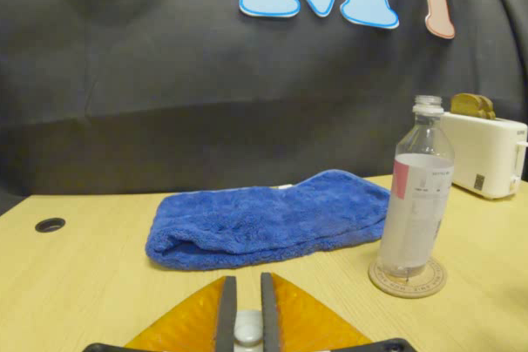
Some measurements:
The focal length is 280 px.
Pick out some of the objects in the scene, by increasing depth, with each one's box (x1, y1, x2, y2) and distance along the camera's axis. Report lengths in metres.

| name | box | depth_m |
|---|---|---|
| clear plastic bottle | [377, 95, 455, 278] | 0.213 |
| round coaster | [369, 259, 446, 298] | 0.236 |
| blue towel | [146, 170, 389, 270] | 0.384 |

